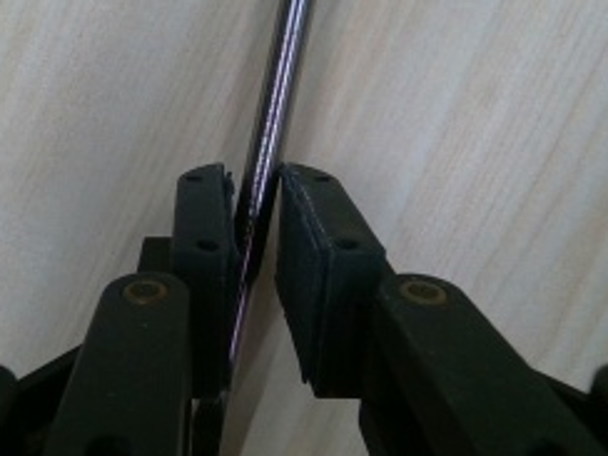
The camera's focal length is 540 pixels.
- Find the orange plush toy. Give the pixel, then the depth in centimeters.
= not in this picture
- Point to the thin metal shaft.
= (287, 63)
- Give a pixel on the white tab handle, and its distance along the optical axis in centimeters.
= can't see any white tab handle
